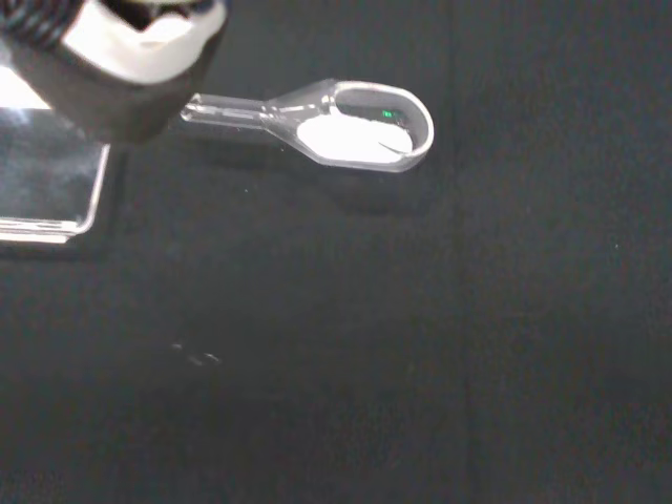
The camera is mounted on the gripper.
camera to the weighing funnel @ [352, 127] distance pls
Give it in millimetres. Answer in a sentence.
I'd say 281 mm.

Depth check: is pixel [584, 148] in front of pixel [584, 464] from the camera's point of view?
No.

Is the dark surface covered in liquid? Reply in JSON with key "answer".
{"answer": "no"}

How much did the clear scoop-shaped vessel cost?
The photo can't show what the clear vessel cost.

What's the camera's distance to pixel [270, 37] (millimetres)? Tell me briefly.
About 311 mm.

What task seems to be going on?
A robot or gripper seems to be handling a white substance held in a clear scoop-shaped vessel, perhaps for lab work.

